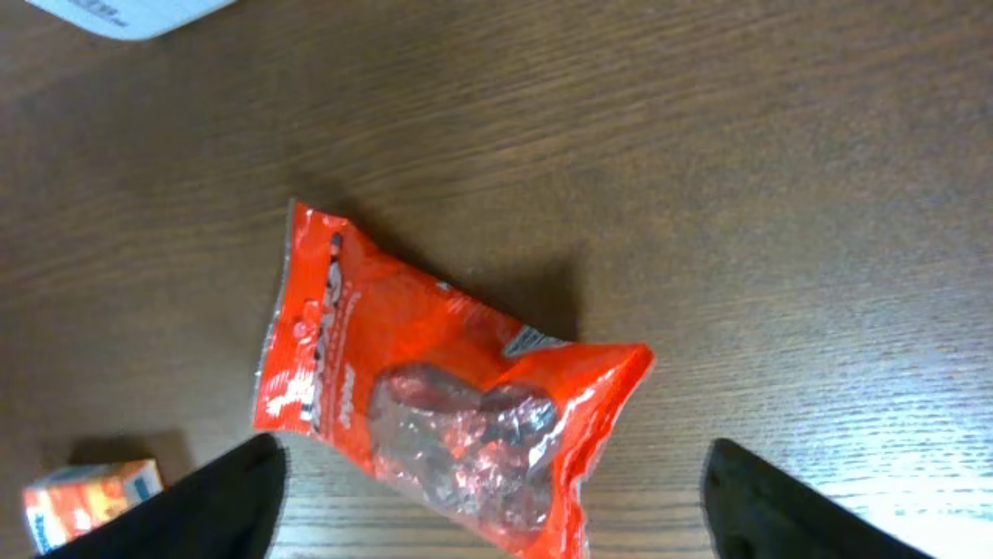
Query: What's the straight-line gap from fingertip to the small orange box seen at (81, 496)?
Result: 0.285 m.
Query: Tell me if the tool tip is pointed at the red bag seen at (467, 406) with no more than 0.02 m of miss. Reply YES or NO.
Result: NO.
Query: What distance along the pointing axis separates the jaws from the red bag?
Result: 0.069 m.
